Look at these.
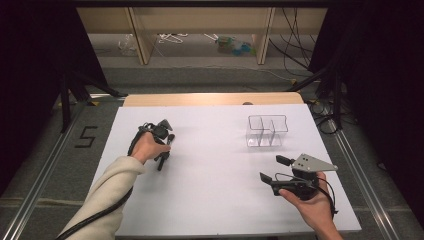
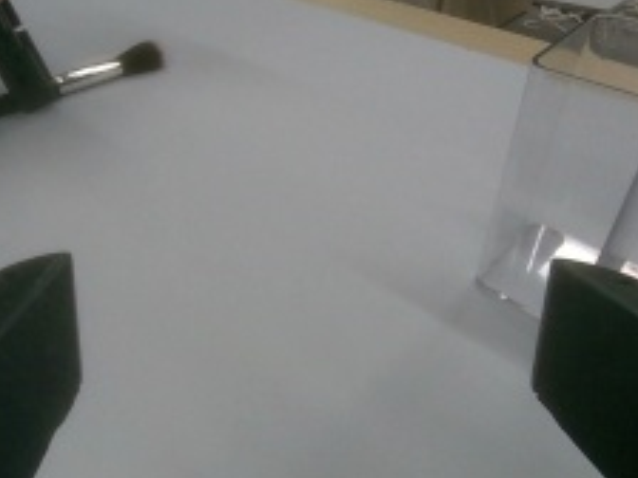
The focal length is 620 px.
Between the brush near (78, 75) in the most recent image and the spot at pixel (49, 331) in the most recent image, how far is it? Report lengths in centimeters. 36.5
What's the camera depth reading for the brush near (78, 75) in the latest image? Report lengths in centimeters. 40.4
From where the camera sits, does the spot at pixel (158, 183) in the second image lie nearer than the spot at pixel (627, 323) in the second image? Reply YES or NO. NO
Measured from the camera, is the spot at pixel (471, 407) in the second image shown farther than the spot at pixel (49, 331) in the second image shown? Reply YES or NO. YES
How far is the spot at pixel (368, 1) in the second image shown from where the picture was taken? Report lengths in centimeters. 57.9
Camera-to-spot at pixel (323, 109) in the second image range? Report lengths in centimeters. 38.7
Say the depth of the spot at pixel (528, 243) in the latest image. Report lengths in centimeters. 25.0
